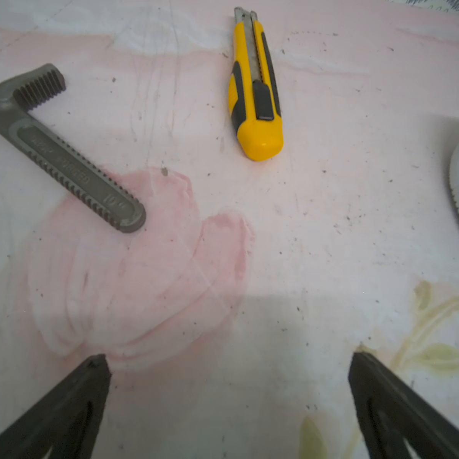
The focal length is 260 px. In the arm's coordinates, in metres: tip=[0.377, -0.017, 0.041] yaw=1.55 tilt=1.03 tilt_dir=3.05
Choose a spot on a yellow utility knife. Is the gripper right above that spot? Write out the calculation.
Yellow utility knife: pixel (253, 88)
Where the gripper would land: (223, 373)
Offset right in the image ~ 0.016 m
Offset up in the image ~ 0.159 m
Image right, in the arm's axes = (cos(yaw), sin(yaw)) = (cos(1.55), sin(1.55)) = (0.021, 1.000)
Image up, in the arm's axes = (-sin(yaw), cos(yaw)) = (-1.000, 0.021)
Move = offset right * image right + offset up * image up = 0.016 * (0.021, 1.000) + 0.159 * (-1.000, 0.021) = (-0.159, 0.019) m
Target = tip + move = (0.377, -0.017) + (-0.159, 0.019) = (0.218, 0.002) m
Distance to move = sqrt((-0.159)**2 + 0.019**2) = 0.160 m
Lined up (within 0.02 m)? 0.160 >= 0.02, so no
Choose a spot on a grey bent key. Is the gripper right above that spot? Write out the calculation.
Grey bent key: pixel (21, 93)
Where the gripper would land: (223, 373)
Offset right in the image ~ -0.126 m
Offset up in the image ~ 0.135 m
Image right, in the arm's axes = (cos(yaw), sin(yaw)) = (cos(1.55), sin(1.55)) = (0.021, 1.000)
Image up, in the arm's axes = (-sin(yaw), cos(yaw)) = (-1.000, 0.021)
Move = offset right * image right + offset up * image up = -0.126 * (0.021, 1.000) + 0.135 * (-1.000, 0.021) = (-0.138, -0.123) m
Target = tip + move = (0.377, -0.017) + (-0.138, -0.123) = (0.239, -0.140) m
Distance to move = sqrt((-0.138)**2 + (-0.123)**2) = 0.185 m
Lined up (within 0.02 m)? 0.185 >= 0.02, so no
